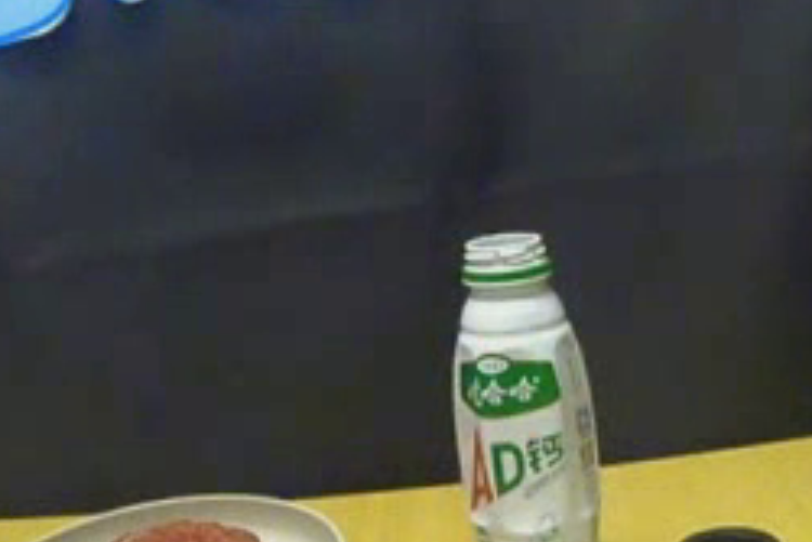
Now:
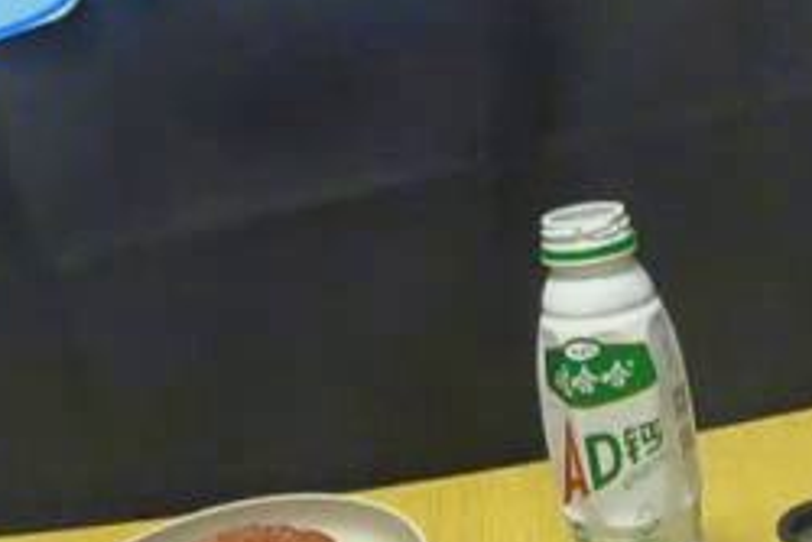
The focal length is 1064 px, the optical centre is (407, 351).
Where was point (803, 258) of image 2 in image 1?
[727, 308]
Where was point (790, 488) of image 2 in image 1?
[693, 517]
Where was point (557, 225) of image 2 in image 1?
[479, 250]
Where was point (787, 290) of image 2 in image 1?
[708, 337]
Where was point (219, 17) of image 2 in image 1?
[193, 44]
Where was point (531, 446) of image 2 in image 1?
[447, 459]
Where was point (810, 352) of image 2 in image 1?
[726, 396]
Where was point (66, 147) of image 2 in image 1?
[39, 155]
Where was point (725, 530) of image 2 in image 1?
out of view
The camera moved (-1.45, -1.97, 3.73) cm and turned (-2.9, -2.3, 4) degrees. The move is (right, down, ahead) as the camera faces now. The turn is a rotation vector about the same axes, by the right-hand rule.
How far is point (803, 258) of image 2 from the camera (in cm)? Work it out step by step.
Same point in image 1: (727, 308)
Lens distortion: too large to triangulate
Estimated depth: about 64.3 cm
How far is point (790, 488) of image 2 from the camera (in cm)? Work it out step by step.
Same point in image 1: (693, 517)
Lens distortion: too large to triangulate
Estimated depth: about 54.9 cm
